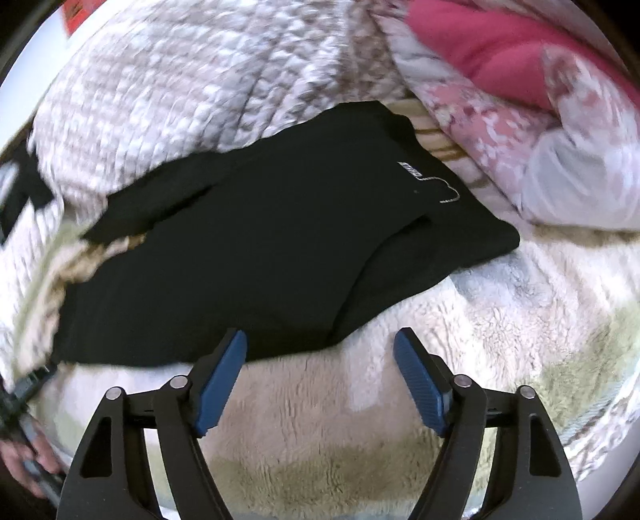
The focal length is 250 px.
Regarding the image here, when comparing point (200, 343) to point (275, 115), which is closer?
point (200, 343)

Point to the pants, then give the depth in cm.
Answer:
(256, 248), 17.7 cm

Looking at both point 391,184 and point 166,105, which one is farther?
point 166,105

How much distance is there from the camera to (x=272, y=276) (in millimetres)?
157

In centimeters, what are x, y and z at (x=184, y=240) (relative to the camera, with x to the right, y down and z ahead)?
(-13.1, -2.7, 21.5)

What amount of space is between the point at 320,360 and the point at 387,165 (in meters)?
0.170

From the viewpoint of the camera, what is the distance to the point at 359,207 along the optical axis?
0.171m

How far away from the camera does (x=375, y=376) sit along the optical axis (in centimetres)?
11.4

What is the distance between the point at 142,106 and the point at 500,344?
604mm

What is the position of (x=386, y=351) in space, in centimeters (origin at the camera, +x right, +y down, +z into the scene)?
(3.5, 4.2, 11.7)

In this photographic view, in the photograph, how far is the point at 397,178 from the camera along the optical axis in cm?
18.5

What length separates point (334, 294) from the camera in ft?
0.457

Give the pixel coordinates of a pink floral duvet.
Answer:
(520,100)

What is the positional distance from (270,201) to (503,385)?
215 mm

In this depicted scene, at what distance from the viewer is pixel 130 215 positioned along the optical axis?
0.284 m

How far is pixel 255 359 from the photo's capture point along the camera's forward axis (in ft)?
0.453

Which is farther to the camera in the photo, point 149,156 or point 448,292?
point 149,156

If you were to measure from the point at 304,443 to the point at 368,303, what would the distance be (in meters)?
0.083

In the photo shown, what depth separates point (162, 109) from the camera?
1.056 feet
